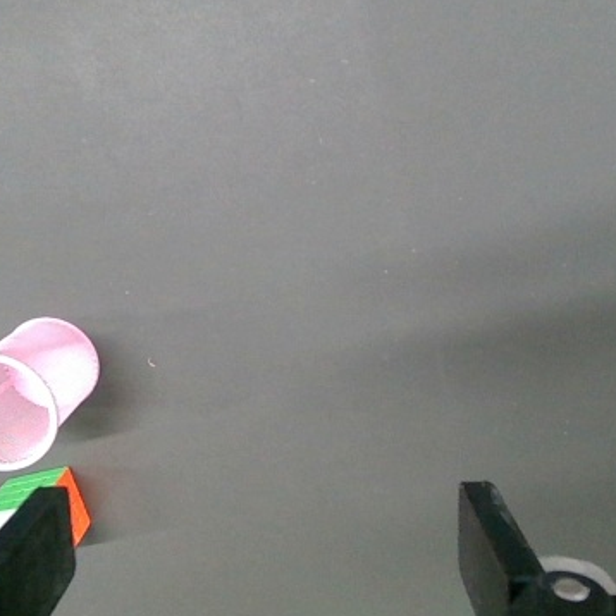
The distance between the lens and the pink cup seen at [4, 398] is 53.3 centimetres.
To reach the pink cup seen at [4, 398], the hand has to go left.
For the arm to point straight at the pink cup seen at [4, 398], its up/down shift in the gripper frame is 6.8 centimetres down.
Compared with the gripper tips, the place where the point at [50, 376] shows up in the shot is higher.
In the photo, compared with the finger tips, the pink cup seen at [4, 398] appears higher.
